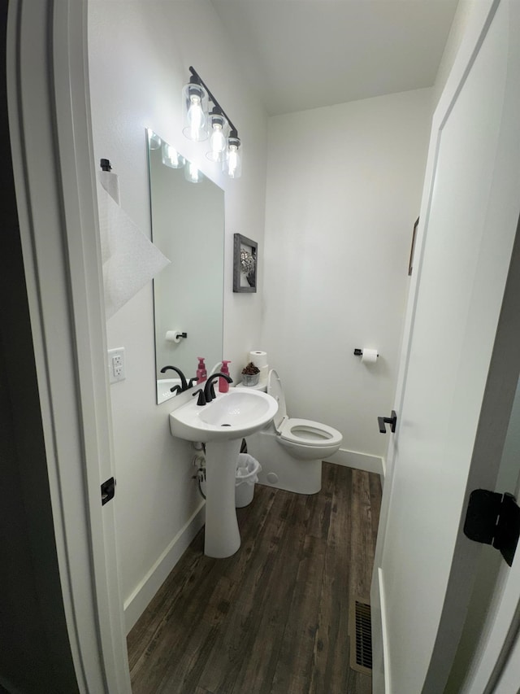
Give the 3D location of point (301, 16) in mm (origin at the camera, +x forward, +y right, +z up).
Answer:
(1405, 216, 1700)

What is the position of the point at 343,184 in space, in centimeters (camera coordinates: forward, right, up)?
(210, 64, 125)

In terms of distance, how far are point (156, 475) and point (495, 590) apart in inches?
49.0

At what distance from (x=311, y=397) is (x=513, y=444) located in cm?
203

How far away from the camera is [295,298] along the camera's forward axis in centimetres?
237

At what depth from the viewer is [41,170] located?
460mm

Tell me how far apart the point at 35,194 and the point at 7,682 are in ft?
4.46

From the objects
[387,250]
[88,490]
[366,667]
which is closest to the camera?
[88,490]

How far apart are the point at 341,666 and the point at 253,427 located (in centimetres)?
98

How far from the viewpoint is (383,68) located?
170cm

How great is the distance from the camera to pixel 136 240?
91 cm

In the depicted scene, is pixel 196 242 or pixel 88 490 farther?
pixel 196 242

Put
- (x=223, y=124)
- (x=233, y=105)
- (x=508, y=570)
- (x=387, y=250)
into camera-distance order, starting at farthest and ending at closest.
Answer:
(x=387, y=250) > (x=233, y=105) > (x=223, y=124) > (x=508, y=570)

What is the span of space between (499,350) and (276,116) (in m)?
2.59

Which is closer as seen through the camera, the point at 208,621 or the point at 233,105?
the point at 208,621

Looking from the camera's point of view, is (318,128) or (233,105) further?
(318,128)

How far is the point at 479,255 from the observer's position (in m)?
0.48

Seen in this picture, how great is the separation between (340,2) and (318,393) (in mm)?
2363

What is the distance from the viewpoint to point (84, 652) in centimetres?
64

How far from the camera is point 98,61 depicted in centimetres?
84

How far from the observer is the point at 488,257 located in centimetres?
43

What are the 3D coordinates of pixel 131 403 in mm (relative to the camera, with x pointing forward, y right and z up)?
(1102, -520, -227)

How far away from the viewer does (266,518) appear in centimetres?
180
